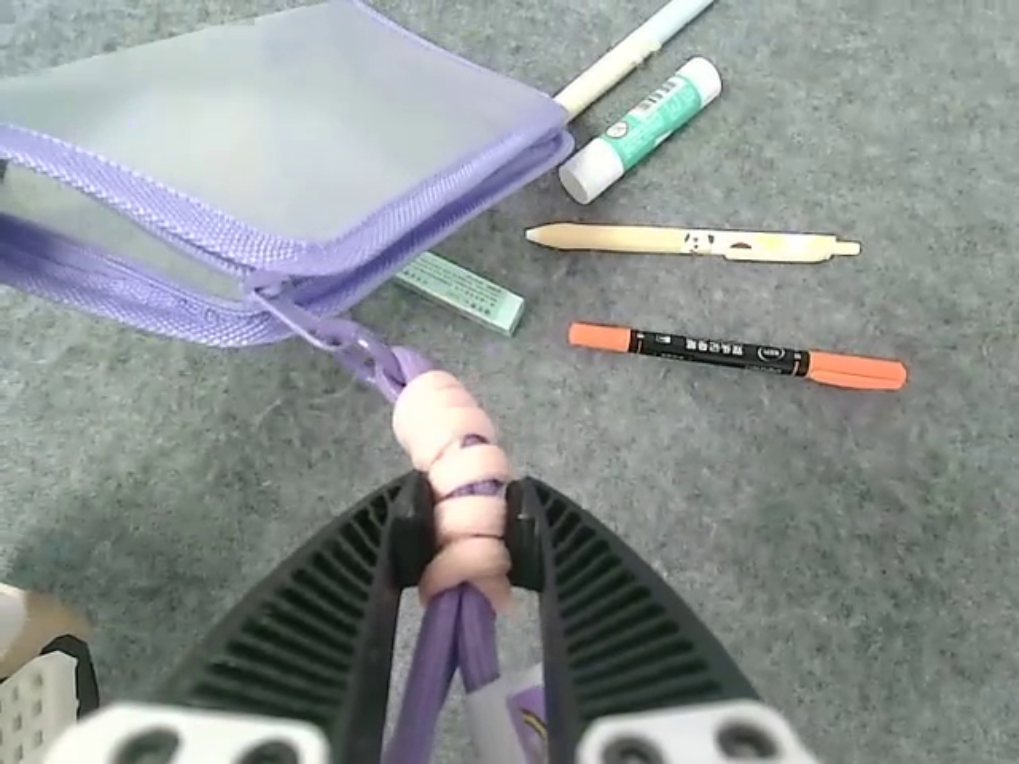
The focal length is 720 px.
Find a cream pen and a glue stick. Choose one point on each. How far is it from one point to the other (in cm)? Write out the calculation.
Cream pen: at (693, 242), depth: about 32.3 cm
Glue stick: at (645, 124), depth: about 32.6 cm
Gap in the image plane: about 5.8 cm
Depth gap = 32.6 - 32.3 = 0.3 cm
Total distance = sqrt(gap in the image plane^2 + depth gap^2) = sqrt(5.8^2 + 0.3^2) = 5.8 cm
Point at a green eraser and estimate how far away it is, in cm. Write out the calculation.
Position in the image: (462, 292)
Edge pixels: (453, 308), (470, 272)
Apparent size = sqrt((470 - 453)^2 + (308 - 272)^2) = 40 px
Actual size: about 1.7 cm
Distance from the camera = focal length * actual size / apparent size = 720 * 1.7 / 40 = 30.6 cm
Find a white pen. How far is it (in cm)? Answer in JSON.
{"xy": [629, 56], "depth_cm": 34.7}
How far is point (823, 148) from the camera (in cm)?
34.2
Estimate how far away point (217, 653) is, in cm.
8.4
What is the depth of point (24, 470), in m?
0.305
